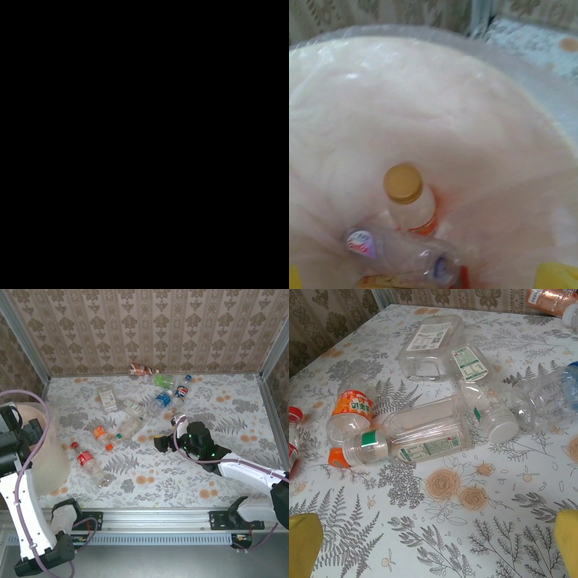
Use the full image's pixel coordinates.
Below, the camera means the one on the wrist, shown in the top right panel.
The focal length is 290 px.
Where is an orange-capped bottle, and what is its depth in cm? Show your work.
Position in the image: (409, 197)
Edge pixels: (388, 204), (433, 195)
Size in pixels = sqrt((433 - 388)**2 + (204 - 195)**2) = 46 px
Real size ~ 5.0 cm
Distance = focal length * real size / size in pixels = 290 * 5.0 / 46 = 31.5 cm
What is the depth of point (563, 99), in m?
0.157
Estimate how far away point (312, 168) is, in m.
0.282
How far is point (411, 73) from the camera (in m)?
0.205
